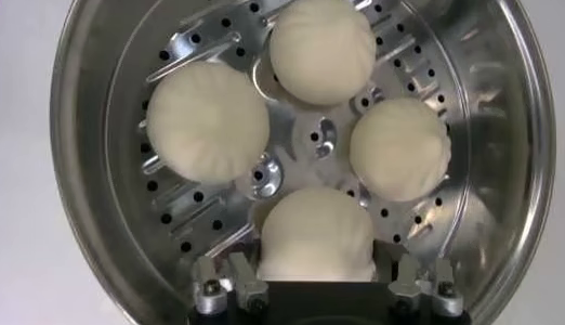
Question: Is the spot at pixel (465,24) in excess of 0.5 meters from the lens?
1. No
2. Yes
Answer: 1.

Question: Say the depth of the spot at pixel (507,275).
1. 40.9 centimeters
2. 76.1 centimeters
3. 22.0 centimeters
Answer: 3.

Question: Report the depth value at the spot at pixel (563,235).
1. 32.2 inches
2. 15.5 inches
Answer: 2.

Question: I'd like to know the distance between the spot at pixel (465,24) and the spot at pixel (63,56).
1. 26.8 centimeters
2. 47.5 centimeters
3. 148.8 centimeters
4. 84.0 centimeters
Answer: 1.

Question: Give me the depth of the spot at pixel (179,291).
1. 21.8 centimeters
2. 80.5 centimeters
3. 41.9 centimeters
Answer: 1.

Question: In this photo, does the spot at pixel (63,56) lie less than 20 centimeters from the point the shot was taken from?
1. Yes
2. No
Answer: 1.

